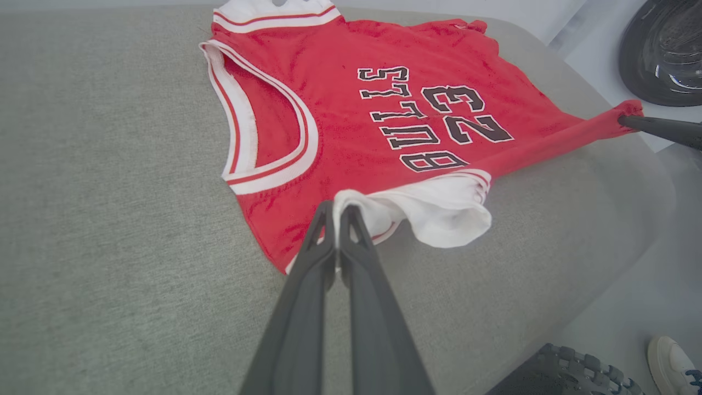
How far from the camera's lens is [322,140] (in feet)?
0.810

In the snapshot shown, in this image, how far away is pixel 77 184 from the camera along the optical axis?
0.594ft

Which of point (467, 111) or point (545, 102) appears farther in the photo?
point (545, 102)

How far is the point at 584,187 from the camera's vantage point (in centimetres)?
32.8

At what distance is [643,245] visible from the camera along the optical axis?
0.316m

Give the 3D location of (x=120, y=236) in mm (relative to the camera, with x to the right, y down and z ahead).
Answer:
(-152, 33, 172)

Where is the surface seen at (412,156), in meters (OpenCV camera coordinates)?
(0.061, -0.030, 0.267)

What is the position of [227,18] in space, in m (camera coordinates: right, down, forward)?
(-0.140, -0.190, 0.300)

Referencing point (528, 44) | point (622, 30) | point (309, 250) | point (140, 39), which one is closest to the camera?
point (309, 250)

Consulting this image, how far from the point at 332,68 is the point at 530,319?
31.7 cm

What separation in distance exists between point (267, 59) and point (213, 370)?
28.1 cm

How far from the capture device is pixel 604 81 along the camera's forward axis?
914 mm

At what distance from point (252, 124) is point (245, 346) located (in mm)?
173

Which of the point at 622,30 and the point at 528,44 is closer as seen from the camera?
the point at 528,44

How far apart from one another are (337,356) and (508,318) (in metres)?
0.150

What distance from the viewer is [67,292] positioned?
15.1 centimetres

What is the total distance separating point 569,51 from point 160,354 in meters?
1.390

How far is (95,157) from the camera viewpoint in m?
0.193

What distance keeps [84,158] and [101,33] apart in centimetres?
17.4

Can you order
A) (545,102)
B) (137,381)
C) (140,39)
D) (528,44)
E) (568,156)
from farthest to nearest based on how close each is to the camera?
(528,44) → (545,102) → (568,156) → (140,39) → (137,381)

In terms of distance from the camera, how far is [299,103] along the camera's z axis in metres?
0.263

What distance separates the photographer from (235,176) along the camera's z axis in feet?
0.688
